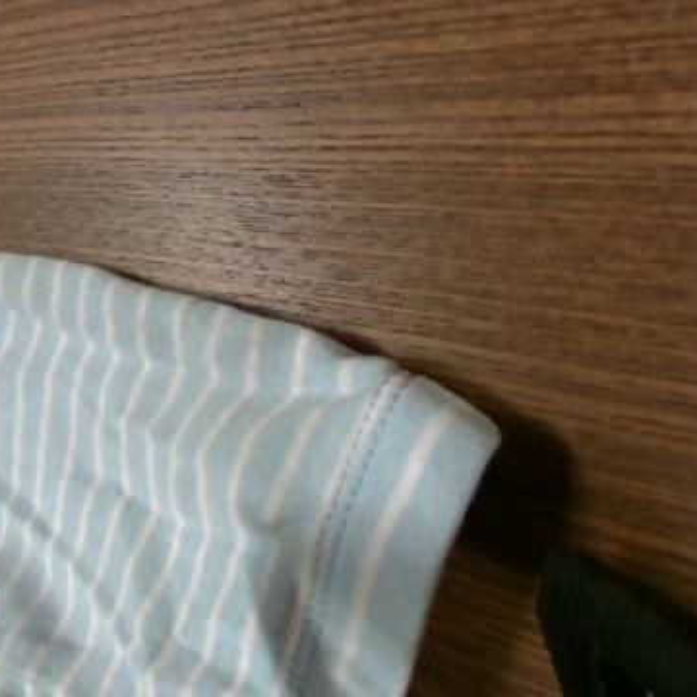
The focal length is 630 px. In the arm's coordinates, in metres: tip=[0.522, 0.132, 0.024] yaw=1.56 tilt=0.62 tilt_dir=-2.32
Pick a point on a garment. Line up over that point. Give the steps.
Garment: at (200, 473)
Where the gripper would land: (340, 531)
Offset right in the picture ≈ -0.035 m
Offset up in the picture ≈ 0.006 m
Picture right, in the arm's axes = (cos(yaw), sin(yaw)) = (cos(1.56), sin(1.56)) = (0.011, 1.000)
Picture up, in the arm's axes = (-sin(yaw), cos(yaw)) = (-1.000, 0.011)
Move = offset right × picture right + offset up × picture up = -0.035 × (0.011, 1.000) + 0.006 × (-1.000, 0.011) = (-0.006, -0.035) m
Goal = tip + move = (0.522, 0.132) + (-0.006, -0.035) = (0.516, 0.097) m
Distance to move = √((-0.006)² + (-0.035)²) = 0.036 m
Lined up to begin with (within 0.02 m)? 0.036 ≥ 0.02, so no
